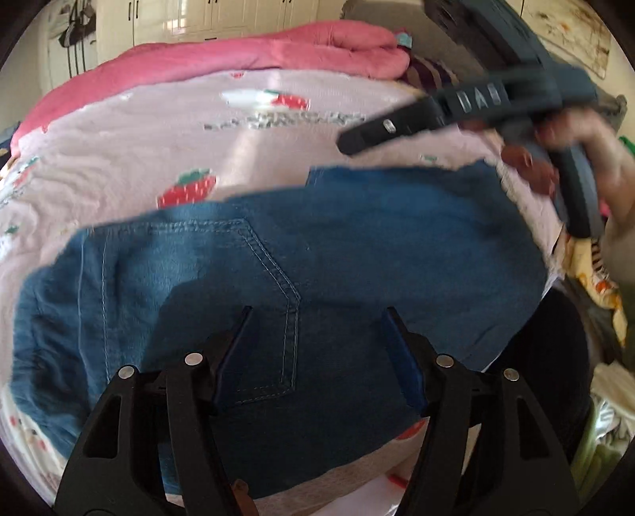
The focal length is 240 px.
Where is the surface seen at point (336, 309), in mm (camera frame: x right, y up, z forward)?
(10, -30, 127)

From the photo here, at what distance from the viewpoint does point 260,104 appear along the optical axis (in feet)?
1.121

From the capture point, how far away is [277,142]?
266 mm

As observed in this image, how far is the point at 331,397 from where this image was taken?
0.329ft

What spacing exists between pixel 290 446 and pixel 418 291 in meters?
0.112

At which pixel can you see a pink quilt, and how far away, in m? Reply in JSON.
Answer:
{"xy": [238, 52], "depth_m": 0.482}

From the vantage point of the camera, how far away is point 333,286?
132 millimetres

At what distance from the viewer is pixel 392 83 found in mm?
752

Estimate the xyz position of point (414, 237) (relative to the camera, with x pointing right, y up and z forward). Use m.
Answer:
(0.070, 0.012, 0.166)

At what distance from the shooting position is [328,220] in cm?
15.5

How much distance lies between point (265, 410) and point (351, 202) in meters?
0.138

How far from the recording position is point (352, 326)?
0.123 metres

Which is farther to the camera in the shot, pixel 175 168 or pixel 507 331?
pixel 175 168

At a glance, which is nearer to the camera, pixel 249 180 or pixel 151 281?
pixel 151 281

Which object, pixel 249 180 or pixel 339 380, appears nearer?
pixel 339 380

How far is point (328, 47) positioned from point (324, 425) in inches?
38.38

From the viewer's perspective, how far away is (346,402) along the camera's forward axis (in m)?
0.100

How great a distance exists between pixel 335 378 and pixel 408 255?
0.302 feet
